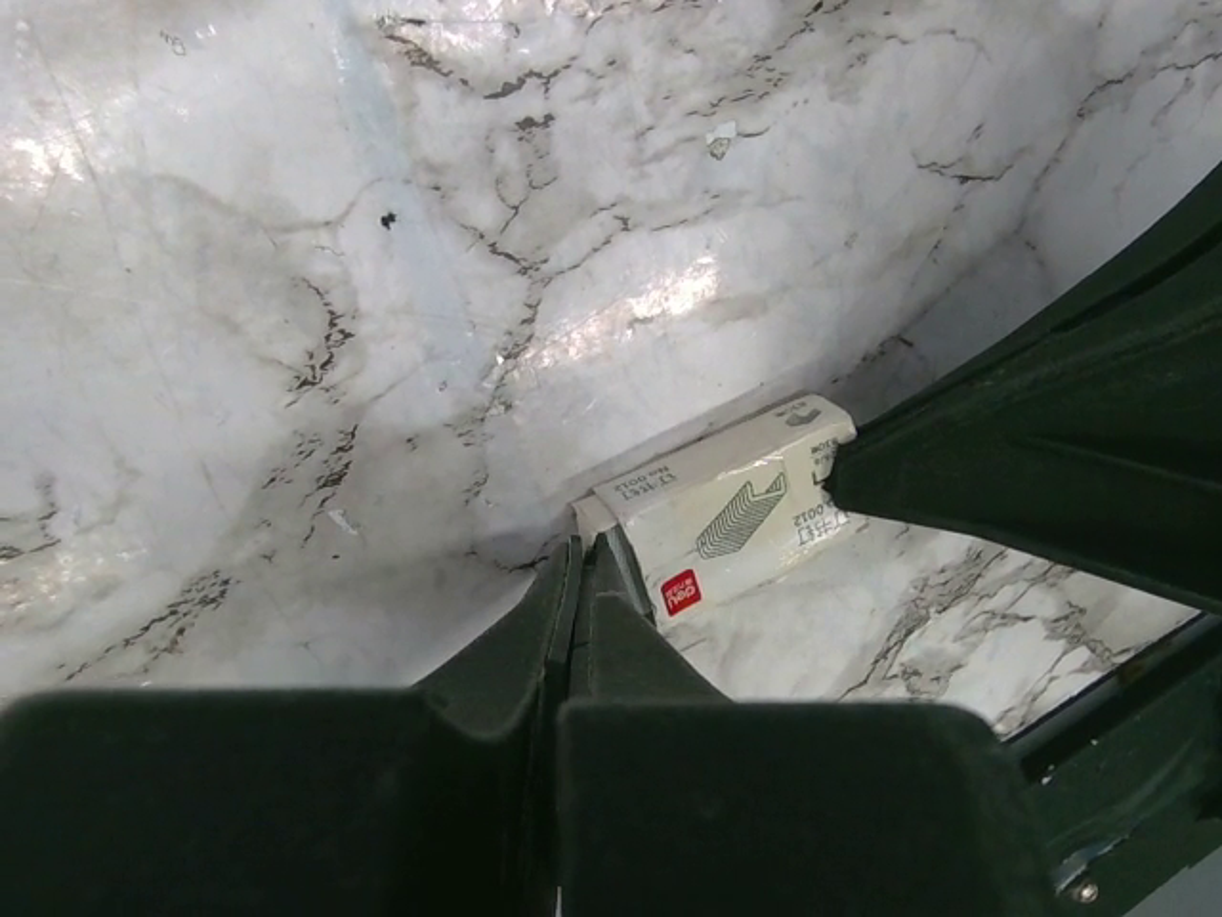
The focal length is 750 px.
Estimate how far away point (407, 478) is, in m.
0.141
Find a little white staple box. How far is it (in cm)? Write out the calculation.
Position in the image: (736, 511)
Edge pixels: (699, 442), (761, 581)
Apparent size = sqrt((761 - 699)^2 + (581 - 442)^2) = 152 px
Physical size ≈ 3.3 cm
Depth = focal length * physical size / apparent size = 750 * 3.3 / 152 = 16.3 cm
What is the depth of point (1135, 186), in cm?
19.2
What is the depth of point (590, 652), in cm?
9.1
